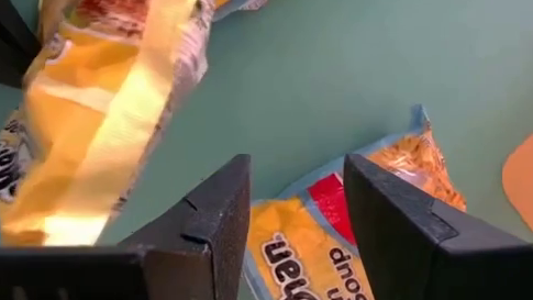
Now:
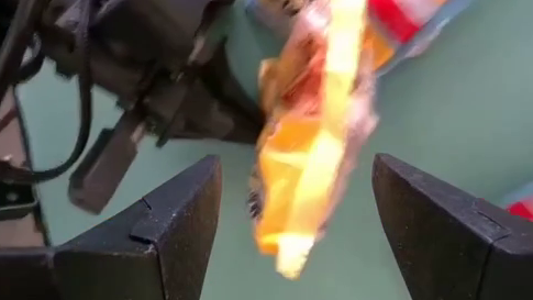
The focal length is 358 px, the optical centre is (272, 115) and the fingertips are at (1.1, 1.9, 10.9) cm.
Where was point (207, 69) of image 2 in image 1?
out of view
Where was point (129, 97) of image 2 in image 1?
out of view
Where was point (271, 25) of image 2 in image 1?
out of view
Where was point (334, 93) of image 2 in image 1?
[168, 9]
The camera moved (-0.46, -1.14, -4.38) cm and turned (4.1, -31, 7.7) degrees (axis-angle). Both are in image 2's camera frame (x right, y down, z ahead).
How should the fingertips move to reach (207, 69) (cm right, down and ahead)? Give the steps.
Same point in image 1: out of view, so can't triangulate
Depth by eye ≈ 23.8 cm
Right of the camera = (x - centre x) * depth / focal length = (207 - 272) * 23.8 / 358 = -4.3 cm
Down from the camera = (y - centre y) * depth / focal length = (69 - 115) * 23.8 / 358 = -3.1 cm
From the fingertips = (right, down, depth) - fingertips = (-4.3, -3.1, 23.8) - (1.1, 1.9, 10.9) = (-5.4, -5.0, 12.9) cm
Between the fingers? no
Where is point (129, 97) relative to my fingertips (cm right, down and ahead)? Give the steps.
Same point in image 1: out of view, so can't triangulate
Depth by eye ≈ 21.2 cm
Right of the camera = (x - centre x) * depth / focal length = (129 - 272) * 21.2 / 358 = -8.5 cm
Down from the camera = (y - centre y) * depth / focal length = (97 - 115) * 21.2 / 358 = -1.1 cm
From the fingertips = (right, down, depth) - fingertips = (-8.5, -1.1, 21.2) - (1.1, 1.9, 10.9) = (-9.6, -3.0, 10.3) cm
Between the fingers? no
